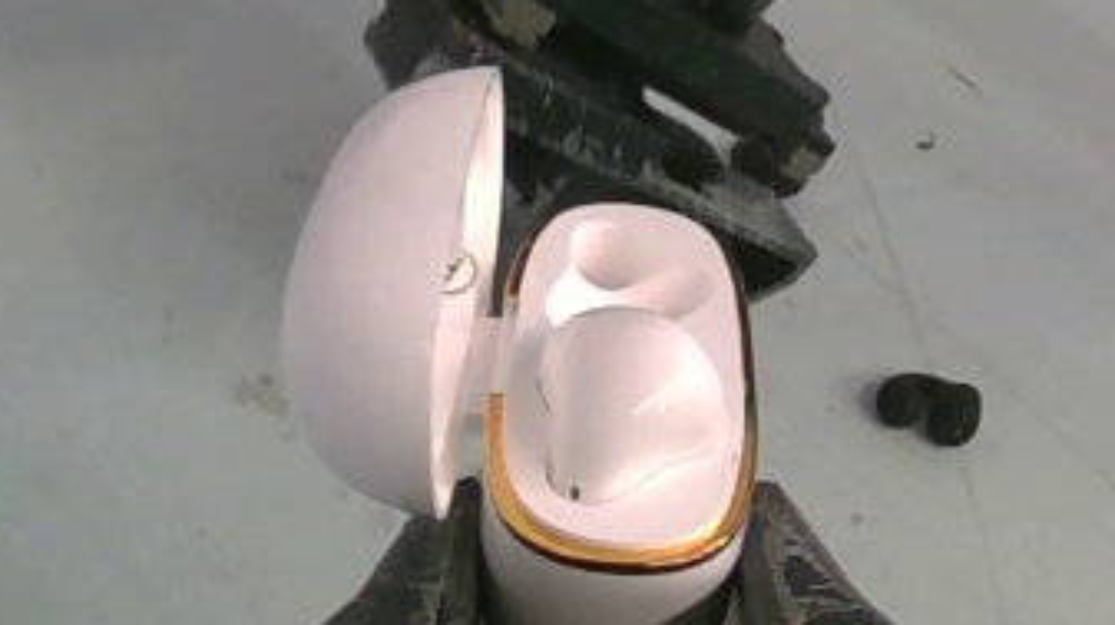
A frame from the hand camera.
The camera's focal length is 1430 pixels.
If the arm adds an item to the right end of the row formed by the black earbud near [914, 401] and the hinged lid, which one does it go next to, the black earbud near [914, 401] or the hinged lid? the black earbud
If the photo were cut vertically halfway between the hinged lid and the black earbud near [914, 401], would the hinged lid be on the left or right piece? left
With only the camera's flash as light, would the black earbud near [914, 401] receive more flash light than the hinged lid? no
